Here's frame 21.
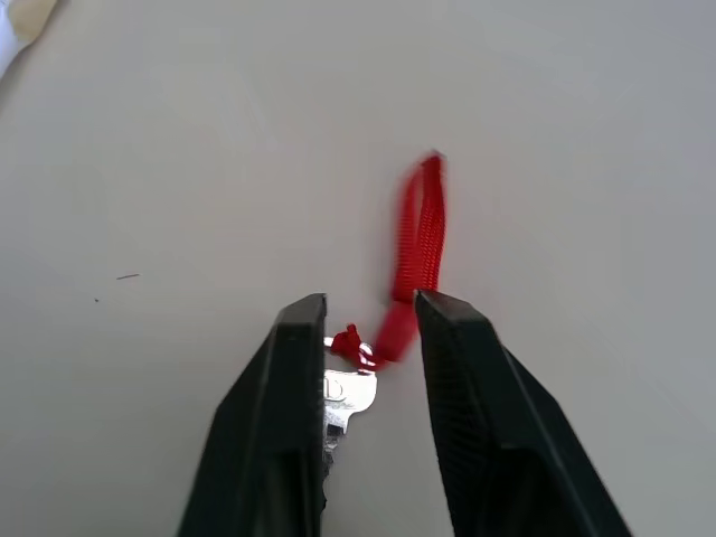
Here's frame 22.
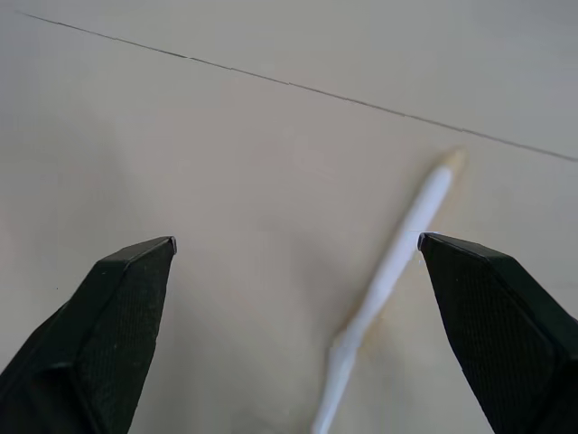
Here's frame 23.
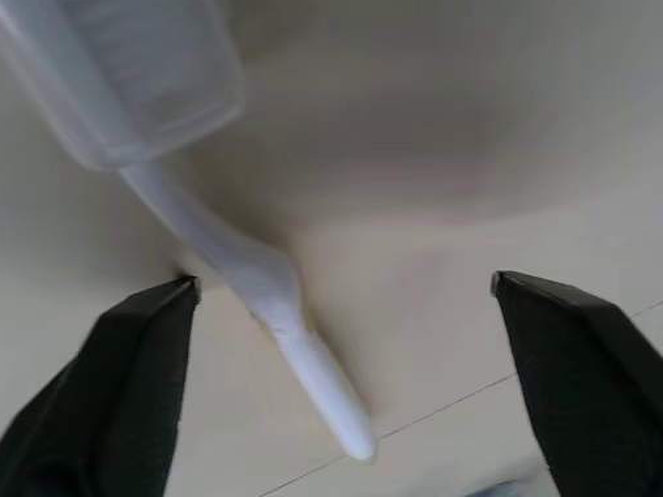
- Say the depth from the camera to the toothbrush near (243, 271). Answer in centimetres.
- Approximately 9.1 cm.
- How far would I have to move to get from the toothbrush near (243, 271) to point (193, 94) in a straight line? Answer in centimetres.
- Approximately 3.3 cm.
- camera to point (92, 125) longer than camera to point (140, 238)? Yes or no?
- No.
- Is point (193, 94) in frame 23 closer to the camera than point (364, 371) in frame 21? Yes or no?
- Yes.
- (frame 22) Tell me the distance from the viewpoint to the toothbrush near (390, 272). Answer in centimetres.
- Approximately 15.3 cm.
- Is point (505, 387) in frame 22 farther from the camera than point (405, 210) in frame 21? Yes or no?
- No.
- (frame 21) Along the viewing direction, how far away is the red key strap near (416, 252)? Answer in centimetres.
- Approximately 12.0 cm.
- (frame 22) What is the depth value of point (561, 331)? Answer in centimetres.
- Approximately 5.7 cm.
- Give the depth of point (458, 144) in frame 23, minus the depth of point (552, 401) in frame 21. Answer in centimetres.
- 3.8 cm.
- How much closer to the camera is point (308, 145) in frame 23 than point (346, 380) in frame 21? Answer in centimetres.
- 2.0 cm.
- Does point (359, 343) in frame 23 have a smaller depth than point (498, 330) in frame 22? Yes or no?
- No.
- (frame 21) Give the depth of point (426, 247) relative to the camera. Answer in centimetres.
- Approximately 12.0 cm.
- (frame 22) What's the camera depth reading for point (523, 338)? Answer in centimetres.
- Approximately 6.1 cm.
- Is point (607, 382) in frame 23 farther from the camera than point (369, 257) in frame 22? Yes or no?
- No.
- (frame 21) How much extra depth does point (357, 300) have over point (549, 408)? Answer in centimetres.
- Approximately 5.6 cm.
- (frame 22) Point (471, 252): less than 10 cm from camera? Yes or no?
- Yes.
